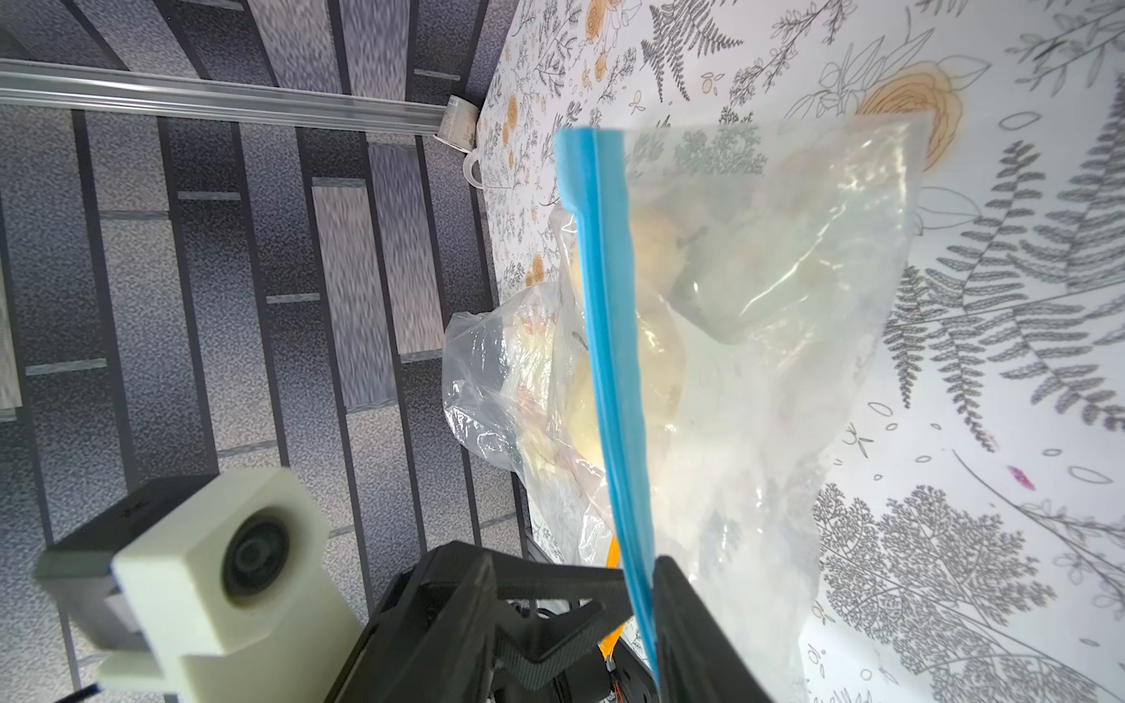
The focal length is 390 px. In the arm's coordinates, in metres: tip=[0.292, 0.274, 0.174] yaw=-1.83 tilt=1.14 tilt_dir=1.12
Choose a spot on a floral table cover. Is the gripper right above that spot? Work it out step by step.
Floral table cover: pixel (970, 506)
Spot straight below the gripper: (933, 435)
Offset right in the picture ≈ 0.016 m
Offset up in the picture ≈ -0.022 m
Picture right, in the arm's axes = (cos(yaw), sin(yaw)) = (cos(-1.83), sin(-1.83)) = (-0.256, -0.967)
Picture up, in the arm's axes = (-sin(yaw), cos(yaw)) = (0.967, -0.256)
Move = offset right × picture right + offset up × picture up = 0.016 × (-0.256, -0.967) + (-0.022) × (0.967, -0.256) = (-0.025, -0.010) m
Goal = tip + move = (0.292, 0.274) + (-0.025, -0.010) = (0.267, 0.264) m
Distance to move = √((-0.025)² + (-0.010)²) = 0.027 m
Lined up (within 0.02 m)? 0.027 ≥ 0.02, so no
